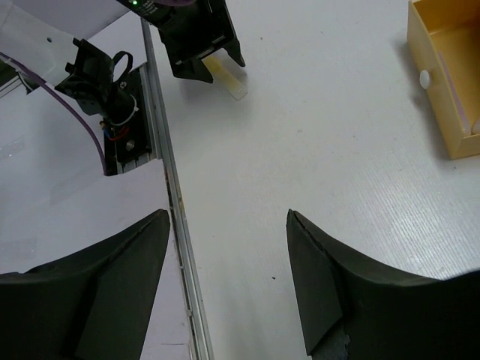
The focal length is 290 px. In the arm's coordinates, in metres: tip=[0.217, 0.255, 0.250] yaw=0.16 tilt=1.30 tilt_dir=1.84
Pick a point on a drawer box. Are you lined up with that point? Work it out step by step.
Drawer box: at (444, 26)
Where the gripper would land if it went straight down: (309, 268)
Offset right in the picture ≈ 0.199 m
Offset up in the picture ≈ 0.288 m
Picture right, in the arm's axes = (cos(yaw), sin(yaw)) = (cos(0.16), sin(0.16)) = (0.987, 0.159)
Picture up, in the arm's axes = (-sin(yaw), cos(yaw)) = (-0.159, 0.987)
Move = offset right × picture right + offset up × picture up = 0.199 × (0.987, 0.159) + 0.288 × (-0.159, 0.987) = (0.151, 0.316) m
New position = tip + move = (0.217, 0.255) + (0.151, 0.316) = (0.368, 0.571) m
Distance to move = √(0.151² + 0.316²) = 0.350 m
Lined up (within 0.02 m)? 0.350 ≥ 0.02, so no
